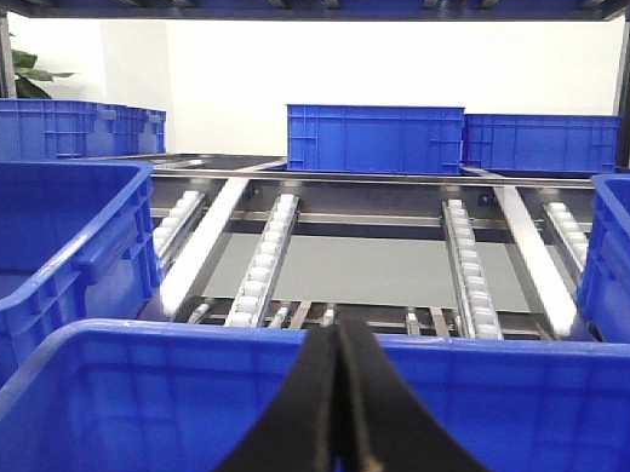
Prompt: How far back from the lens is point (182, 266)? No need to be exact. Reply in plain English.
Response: Roughly 811 millimeters from the viewpoint.

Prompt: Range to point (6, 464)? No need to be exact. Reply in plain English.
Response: Approximately 372 millimeters.

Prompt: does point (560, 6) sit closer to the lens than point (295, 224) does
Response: no

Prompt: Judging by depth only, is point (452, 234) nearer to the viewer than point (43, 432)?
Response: no

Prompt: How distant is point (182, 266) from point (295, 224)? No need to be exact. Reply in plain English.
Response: That's roughly 287 millimeters.

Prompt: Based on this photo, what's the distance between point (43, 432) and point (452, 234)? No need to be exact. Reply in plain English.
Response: Straight line: 693 millimeters.

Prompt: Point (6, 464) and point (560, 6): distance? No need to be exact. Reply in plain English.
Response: Looks like 2034 millimeters.

